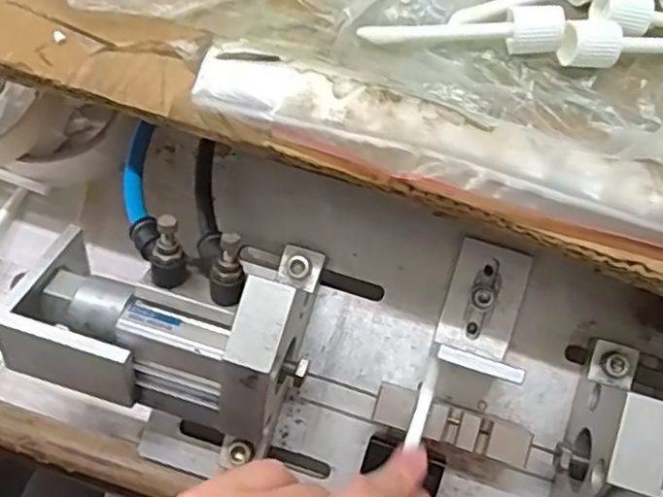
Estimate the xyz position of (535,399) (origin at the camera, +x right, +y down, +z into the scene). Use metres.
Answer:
(0.099, 0.074, 0.317)

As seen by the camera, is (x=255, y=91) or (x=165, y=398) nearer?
(x=255, y=91)

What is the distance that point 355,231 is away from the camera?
0.334 metres

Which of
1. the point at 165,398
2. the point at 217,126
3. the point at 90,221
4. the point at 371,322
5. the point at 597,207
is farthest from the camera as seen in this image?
the point at 90,221

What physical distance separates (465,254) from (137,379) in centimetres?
16.2

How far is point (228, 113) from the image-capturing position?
0.256m

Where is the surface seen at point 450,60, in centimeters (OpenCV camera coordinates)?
(4.9, -7.8, 26.9)

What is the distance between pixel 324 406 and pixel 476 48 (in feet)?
0.599

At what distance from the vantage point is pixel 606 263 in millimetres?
241

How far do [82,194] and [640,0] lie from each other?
322mm

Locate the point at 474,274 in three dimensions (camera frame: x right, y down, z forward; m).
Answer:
(0.071, 0.013, 0.320)

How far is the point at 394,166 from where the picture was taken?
0.239m

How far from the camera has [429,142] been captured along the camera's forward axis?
0.239 m

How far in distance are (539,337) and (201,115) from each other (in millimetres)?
190

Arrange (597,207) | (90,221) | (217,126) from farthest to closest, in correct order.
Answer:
(90,221) → (217,126) → (597,207)

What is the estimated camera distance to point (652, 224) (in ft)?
0.750

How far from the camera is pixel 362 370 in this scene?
1.073 feet

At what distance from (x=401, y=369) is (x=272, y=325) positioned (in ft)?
0.290

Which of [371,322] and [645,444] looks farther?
[371,322]

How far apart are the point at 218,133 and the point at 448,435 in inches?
6.39

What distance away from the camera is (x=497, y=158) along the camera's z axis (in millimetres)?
237

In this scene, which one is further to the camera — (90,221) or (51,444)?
(90,221)

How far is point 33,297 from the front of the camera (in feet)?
0.971
